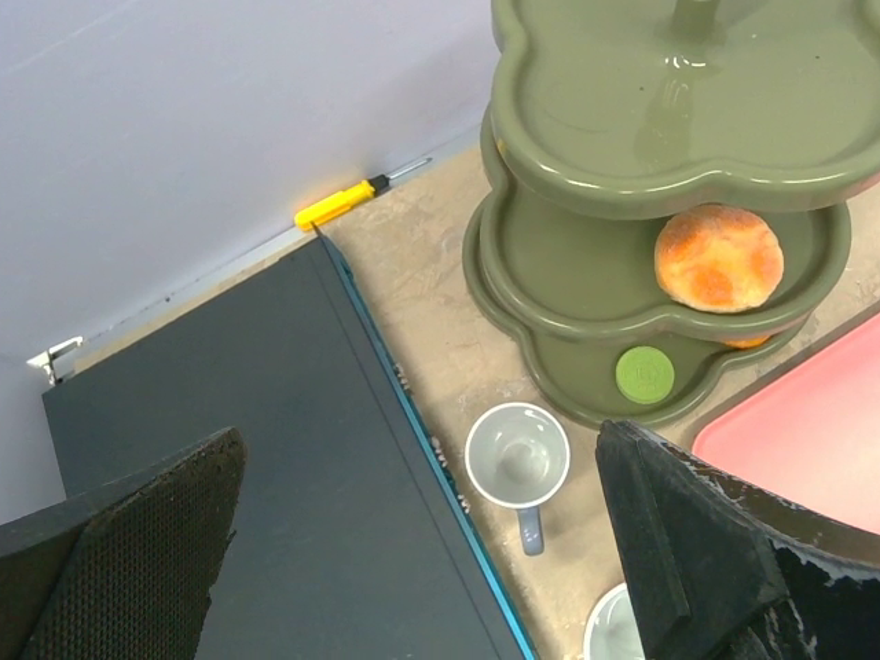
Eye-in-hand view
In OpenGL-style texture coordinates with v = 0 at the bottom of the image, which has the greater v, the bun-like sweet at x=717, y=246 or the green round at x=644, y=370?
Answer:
the bun-like sweet
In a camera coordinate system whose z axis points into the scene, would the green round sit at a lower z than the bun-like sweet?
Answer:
no
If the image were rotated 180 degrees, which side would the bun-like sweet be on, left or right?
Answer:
left
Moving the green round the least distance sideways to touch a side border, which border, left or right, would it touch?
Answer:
right
